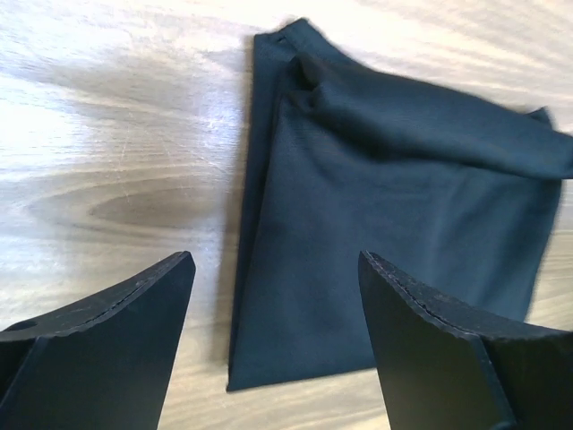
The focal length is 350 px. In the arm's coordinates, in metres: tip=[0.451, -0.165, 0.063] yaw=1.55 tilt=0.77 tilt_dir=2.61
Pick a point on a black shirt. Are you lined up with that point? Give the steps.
Black shirt: pixel (394, 224)
Going straight down, the gripper lands at: (242, 232)
Gap right in the picture: about 0.097 m
Gap up in the picture: about -0.005 m (measured parallel to the ground, though from here the point appears above the landing spot)
Picture right, in the arm's axes = (cos(yaw), sin(yaw)) = (cos(1.55), sin(1.55)) = (0.021, 1.000)
Picture up, in the arm's axes = (-sin(yaw), cos(yaw)) = (-1.000, 0.021)
Move = gap right * picture right + gap up * picture up = 0.097 * (0.021, 1.000) + (-0.005) * (-1.000, 0.021) = (0.007, 0.097) m
Goal = tip + move = (0.451, -0.165) + (0.007, 0.097) = (0.458, -0.068) m
Length of the move = sqrt(0.007^2 + 0.097^2) = 0.097 m
Lined up (within 0.02 m)? 0.097 >= 0.02, so no
